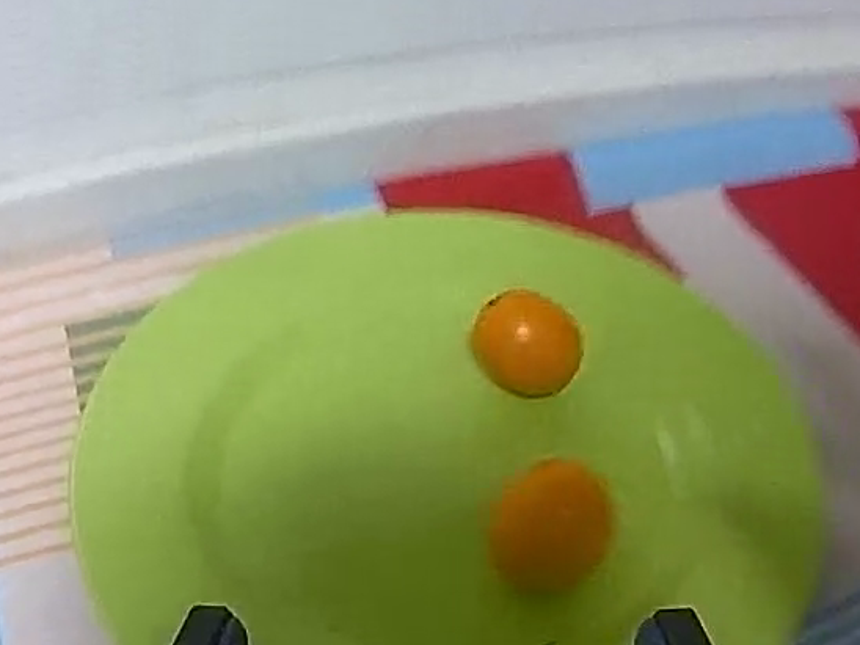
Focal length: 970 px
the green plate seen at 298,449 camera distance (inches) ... 11.3
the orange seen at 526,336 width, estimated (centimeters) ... 3.5
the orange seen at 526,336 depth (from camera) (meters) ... 0.288
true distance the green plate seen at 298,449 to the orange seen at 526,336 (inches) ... 3.0
